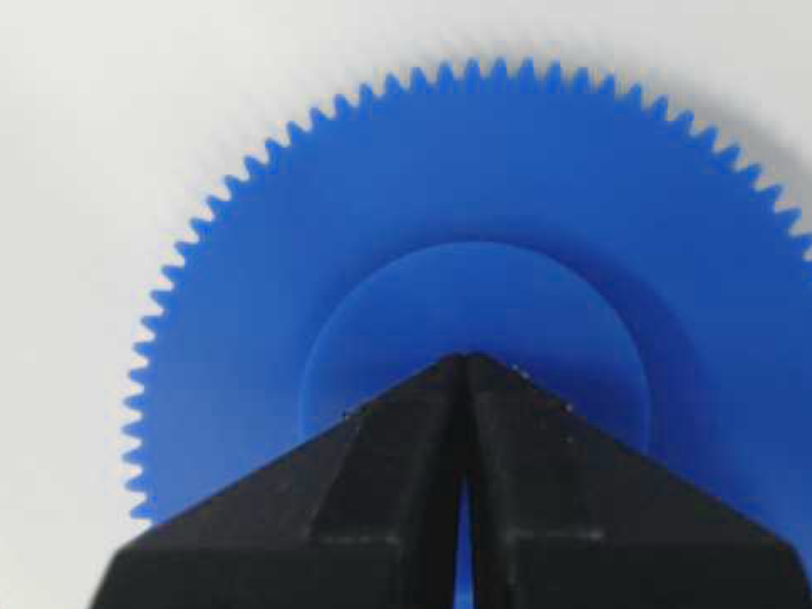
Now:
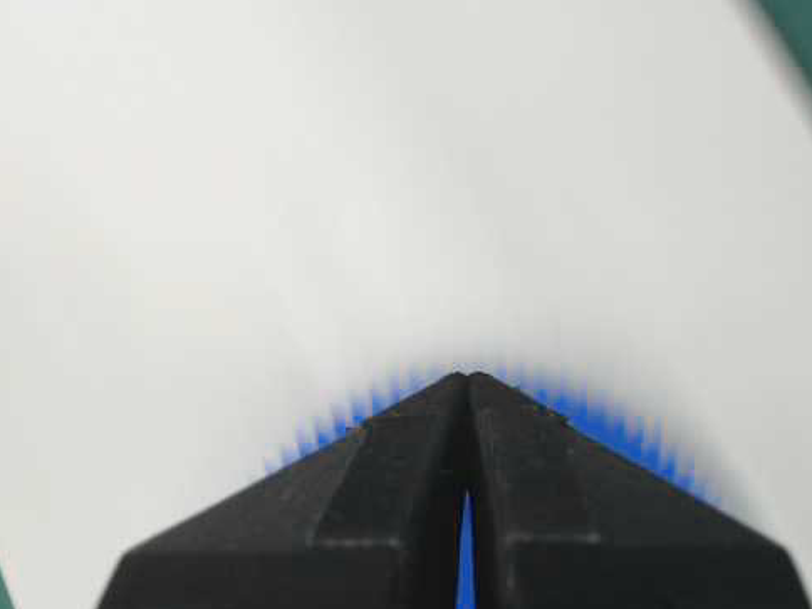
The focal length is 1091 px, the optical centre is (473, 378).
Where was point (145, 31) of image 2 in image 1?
out of view
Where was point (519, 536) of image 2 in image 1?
on the gripper
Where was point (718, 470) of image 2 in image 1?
out of view
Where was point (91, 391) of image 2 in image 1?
[24, 313]
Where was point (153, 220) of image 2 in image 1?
[53, 60]
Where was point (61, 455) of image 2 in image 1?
[5, 402]
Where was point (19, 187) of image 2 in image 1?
out of view
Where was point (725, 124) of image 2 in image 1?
out of view
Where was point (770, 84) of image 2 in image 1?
out of view
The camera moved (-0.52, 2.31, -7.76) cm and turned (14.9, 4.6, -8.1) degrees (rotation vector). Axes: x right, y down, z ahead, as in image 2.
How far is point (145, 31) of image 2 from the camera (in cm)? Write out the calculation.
Match in image 1: out of view, so can't triangulate
Estimated depth ≈ 29.0 cm
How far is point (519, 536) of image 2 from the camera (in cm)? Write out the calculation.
Match in image 1: it moves with the camera, so can't triangulate
Estimated depth ≈ 8.7 cm
